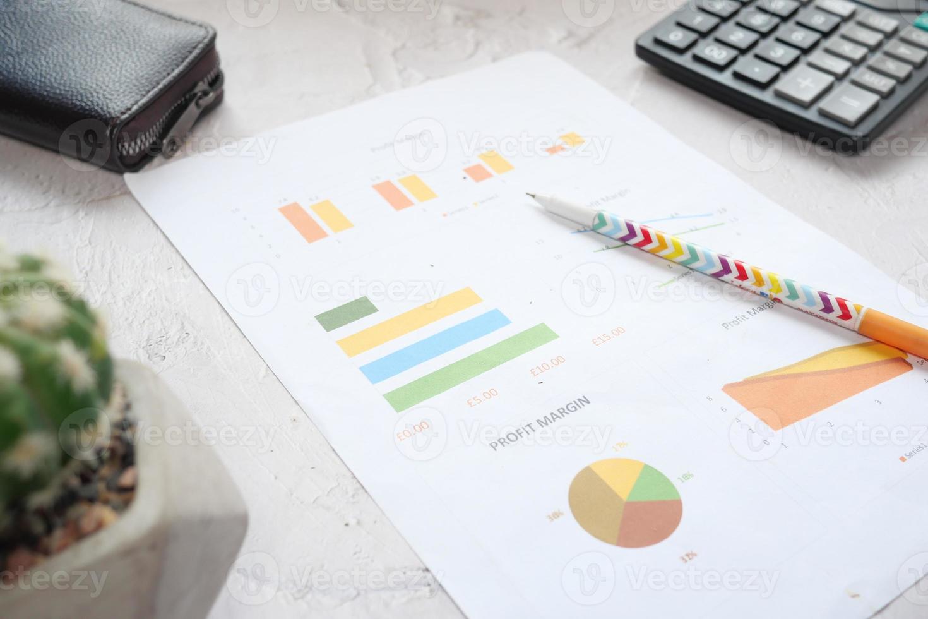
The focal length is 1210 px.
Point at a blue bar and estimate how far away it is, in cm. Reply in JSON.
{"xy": [434, 345], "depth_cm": 39.8}
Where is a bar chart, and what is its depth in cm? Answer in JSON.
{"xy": [428, 343], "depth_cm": 39.9}
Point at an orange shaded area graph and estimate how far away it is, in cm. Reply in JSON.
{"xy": [817, 383], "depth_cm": 39.1}
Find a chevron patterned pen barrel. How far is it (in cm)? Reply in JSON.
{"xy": [730, 270], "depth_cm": 42.2}
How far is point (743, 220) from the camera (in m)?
0.450
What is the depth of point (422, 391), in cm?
38.4
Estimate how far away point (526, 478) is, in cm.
36.2
